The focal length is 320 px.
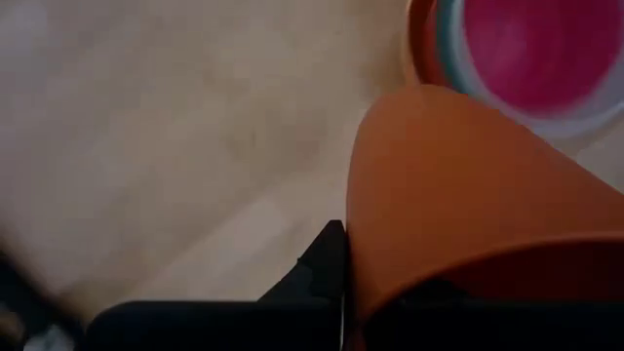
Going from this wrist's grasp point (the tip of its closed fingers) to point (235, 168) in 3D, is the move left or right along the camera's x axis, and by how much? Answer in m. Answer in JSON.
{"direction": "left", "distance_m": 0.070}

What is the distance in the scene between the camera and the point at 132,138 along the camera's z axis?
0.763 feet

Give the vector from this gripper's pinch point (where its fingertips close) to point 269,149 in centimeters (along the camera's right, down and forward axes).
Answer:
(-4.4, -4.1, 12.9)

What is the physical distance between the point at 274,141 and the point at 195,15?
0.110m

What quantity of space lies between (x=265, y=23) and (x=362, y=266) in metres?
0.209

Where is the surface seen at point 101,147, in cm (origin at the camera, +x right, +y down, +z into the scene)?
(-15.7, -2.3, 23.1)

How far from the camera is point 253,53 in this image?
23.1 cm

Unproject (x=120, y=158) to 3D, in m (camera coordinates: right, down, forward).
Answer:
(-0.144, -0.015, 0.233)

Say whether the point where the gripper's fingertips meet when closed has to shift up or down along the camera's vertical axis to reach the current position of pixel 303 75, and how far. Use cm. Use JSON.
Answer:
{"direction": "up", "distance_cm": 9.5}

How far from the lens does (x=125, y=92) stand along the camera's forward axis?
23.1 centimetres

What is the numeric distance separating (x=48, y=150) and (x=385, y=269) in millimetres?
267

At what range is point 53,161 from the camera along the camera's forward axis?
0.229 meters

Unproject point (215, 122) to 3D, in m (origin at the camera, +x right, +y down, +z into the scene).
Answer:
(-0.073, -0.042, 0.234)

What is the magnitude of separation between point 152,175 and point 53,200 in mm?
74

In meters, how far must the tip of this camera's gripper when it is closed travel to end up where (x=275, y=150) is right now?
0.142

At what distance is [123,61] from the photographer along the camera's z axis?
22.9cm

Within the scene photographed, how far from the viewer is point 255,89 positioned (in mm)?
233

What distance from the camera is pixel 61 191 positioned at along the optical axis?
0.756 feet

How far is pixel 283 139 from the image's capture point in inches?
9.41

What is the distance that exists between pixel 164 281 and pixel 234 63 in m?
0.172

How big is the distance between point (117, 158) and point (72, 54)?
0.081 metres

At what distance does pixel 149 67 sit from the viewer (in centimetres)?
23.0
